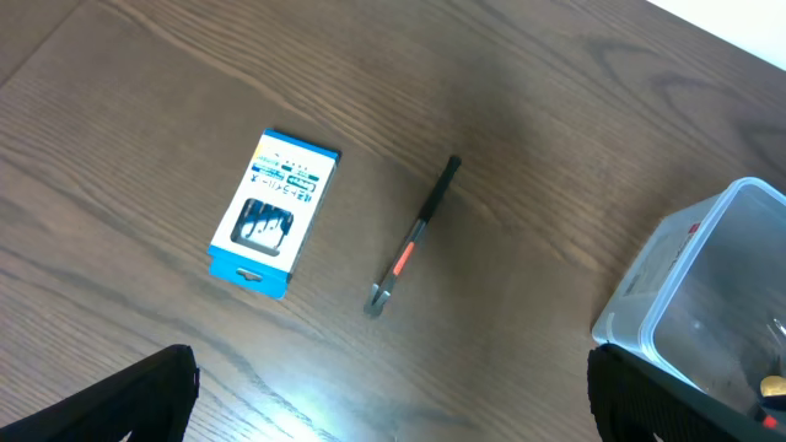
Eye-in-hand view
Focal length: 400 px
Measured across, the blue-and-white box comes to 7.8 cm.
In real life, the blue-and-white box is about 14.9 cm long.
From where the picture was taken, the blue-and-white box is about 37.7 cm away.
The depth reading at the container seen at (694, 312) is 40.5 cm.
